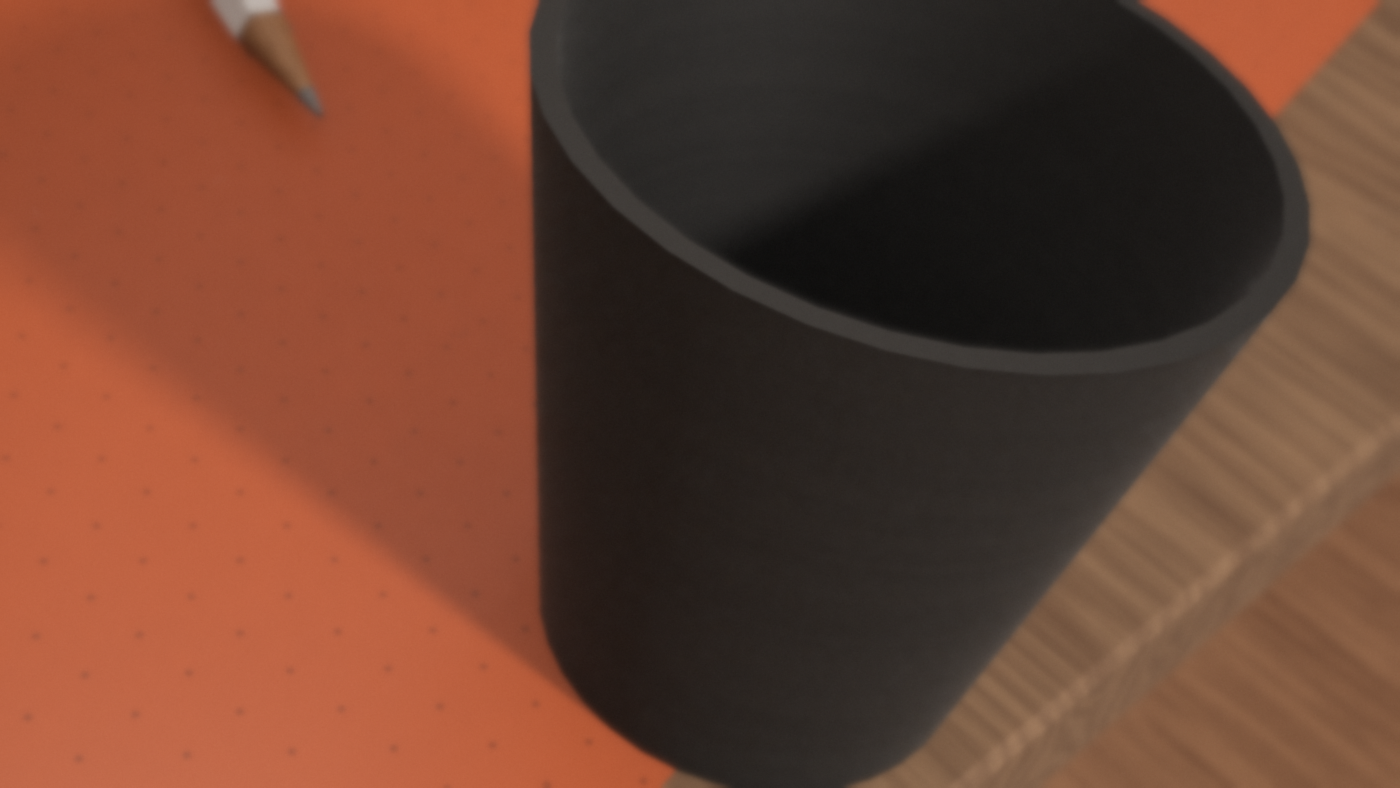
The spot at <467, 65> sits 338 millimetres from the camera.
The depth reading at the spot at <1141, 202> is 224 millimetres.
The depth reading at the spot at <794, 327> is 165 millimetres.
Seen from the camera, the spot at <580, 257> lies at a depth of 182 millimetres.
